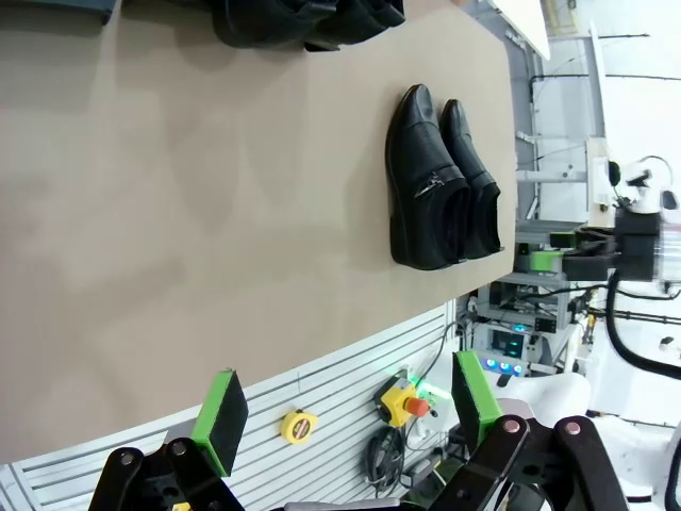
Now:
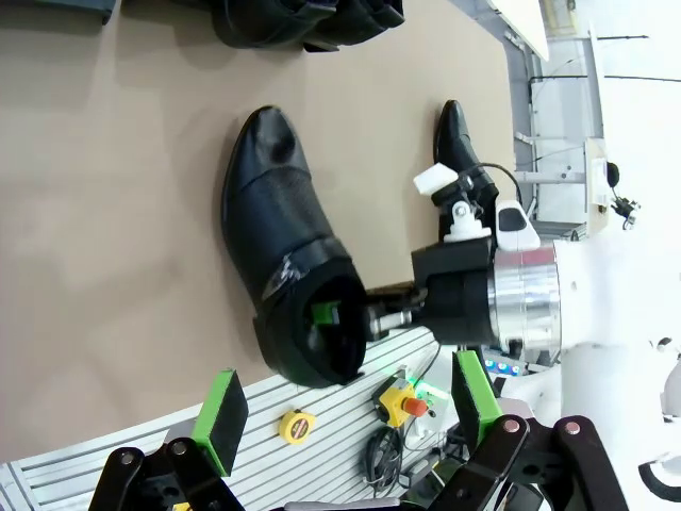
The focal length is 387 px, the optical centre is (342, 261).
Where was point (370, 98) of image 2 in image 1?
[371, 98]
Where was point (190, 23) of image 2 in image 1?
[191, 24]
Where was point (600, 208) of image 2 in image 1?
[602, 207]
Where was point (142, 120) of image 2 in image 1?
[142, 121]
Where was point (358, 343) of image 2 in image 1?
moved
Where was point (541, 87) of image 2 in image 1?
[542, 86]
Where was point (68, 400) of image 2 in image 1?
[70, 401]
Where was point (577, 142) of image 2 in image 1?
[578, 141]
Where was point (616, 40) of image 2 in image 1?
[617, 39]
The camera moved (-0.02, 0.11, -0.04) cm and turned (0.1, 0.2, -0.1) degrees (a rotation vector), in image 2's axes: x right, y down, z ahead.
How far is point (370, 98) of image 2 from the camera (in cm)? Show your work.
In image 1: (371, 98)
Lens distortion: too large to triangulate
Depth by eye ≈ 49.8 cm
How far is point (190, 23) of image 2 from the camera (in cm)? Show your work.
In image 1: (191, 24)
Lens distortion: too large to triangulate
Depth by eye ≈ 30.6 cm
